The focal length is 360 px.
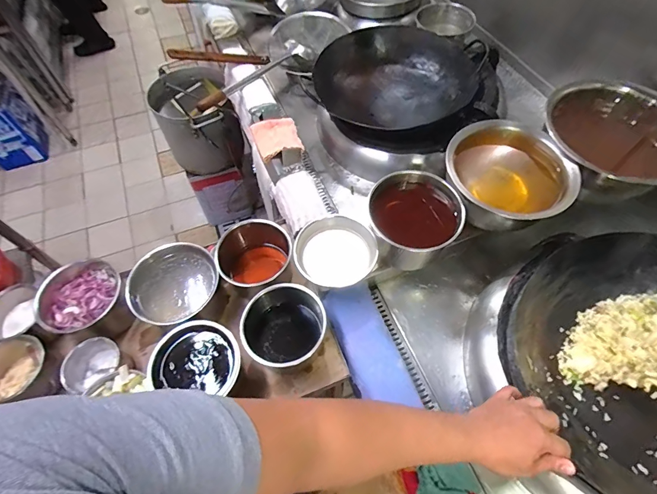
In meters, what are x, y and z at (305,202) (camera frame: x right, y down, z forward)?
(-0.056, -0.110, 0.884)

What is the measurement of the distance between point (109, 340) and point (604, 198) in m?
1.105

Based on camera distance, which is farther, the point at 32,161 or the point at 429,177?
the point at 32,161

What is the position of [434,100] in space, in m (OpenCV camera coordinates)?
(0.306, -0.421, 1.037)

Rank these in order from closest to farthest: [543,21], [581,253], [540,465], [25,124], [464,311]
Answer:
[540,465] < [581,253] < [464,311] < [543,21] < [25,124]

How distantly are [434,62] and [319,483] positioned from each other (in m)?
1.082

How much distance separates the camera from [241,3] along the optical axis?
1.293 m

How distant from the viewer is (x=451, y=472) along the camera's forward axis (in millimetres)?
534

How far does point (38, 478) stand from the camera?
0.163m

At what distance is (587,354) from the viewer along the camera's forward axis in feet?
2.057

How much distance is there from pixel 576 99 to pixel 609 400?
0.666 m

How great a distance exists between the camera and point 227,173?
61.23 inches

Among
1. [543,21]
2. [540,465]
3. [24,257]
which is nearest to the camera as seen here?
[540,465]

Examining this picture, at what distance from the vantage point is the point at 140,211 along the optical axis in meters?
1.922

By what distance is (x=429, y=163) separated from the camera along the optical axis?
98.4 centimetres

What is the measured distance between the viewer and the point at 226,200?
1675 mm

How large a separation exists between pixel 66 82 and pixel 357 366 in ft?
8.373

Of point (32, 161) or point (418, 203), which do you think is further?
point (32, 161)

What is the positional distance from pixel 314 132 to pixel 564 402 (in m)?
0.908

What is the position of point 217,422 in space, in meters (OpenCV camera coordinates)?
(-0.083, 0.132, 0.271)

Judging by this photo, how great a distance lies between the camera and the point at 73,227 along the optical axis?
185.4 cm

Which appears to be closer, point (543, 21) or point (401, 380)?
point (401, 380)

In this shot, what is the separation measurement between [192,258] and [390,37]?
819mm
